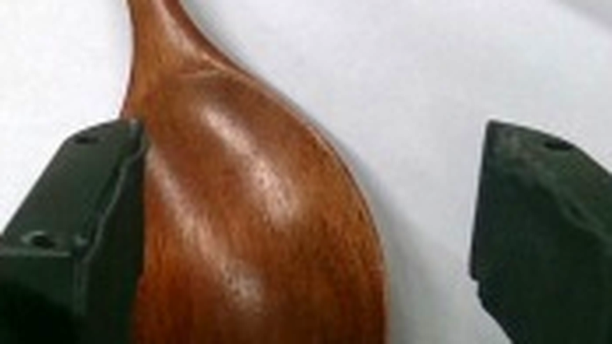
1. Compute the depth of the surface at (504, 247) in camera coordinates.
Approximately 91 millimeters.
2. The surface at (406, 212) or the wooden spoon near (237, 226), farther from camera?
Probably the surface at (406, 212).
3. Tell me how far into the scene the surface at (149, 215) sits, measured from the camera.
Estimated at 99 millimeters.
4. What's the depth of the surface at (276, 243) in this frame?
I'd estimate 94 millimeters.
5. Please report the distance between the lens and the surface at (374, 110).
Its depth is about 133 millimeters.
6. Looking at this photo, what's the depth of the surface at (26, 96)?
140 millimeters from the camera.
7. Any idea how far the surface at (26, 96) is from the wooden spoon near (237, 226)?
Approximately 67 millimeters.
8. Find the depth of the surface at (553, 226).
That's 81 millimeters.
